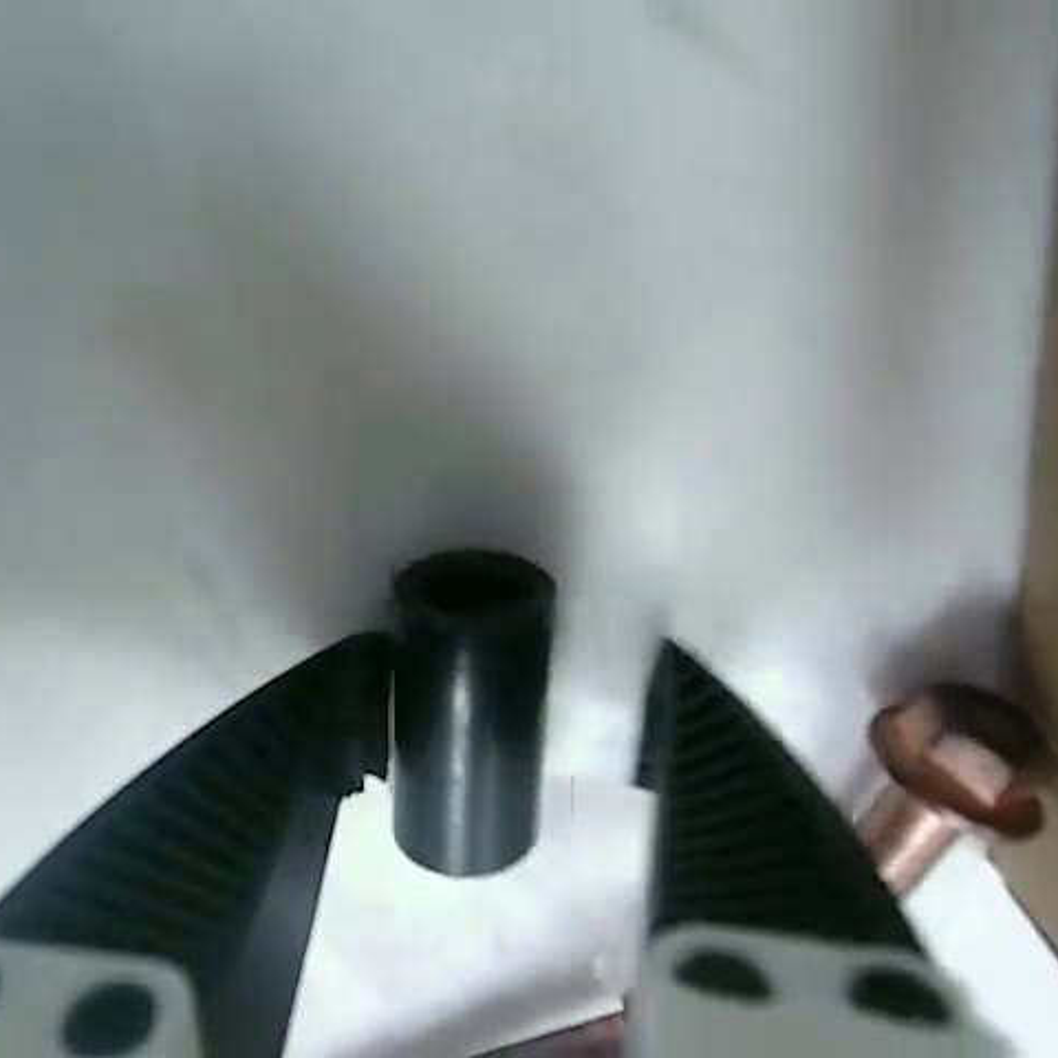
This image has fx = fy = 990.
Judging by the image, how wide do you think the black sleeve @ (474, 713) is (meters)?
0.020 meters
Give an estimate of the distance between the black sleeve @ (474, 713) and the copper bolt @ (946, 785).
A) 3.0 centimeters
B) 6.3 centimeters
B)
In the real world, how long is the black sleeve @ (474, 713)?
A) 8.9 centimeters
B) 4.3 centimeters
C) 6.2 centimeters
B)
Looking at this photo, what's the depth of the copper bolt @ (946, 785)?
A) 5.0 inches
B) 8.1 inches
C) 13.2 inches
A)
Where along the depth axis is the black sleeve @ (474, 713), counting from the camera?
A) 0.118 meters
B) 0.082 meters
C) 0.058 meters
A)
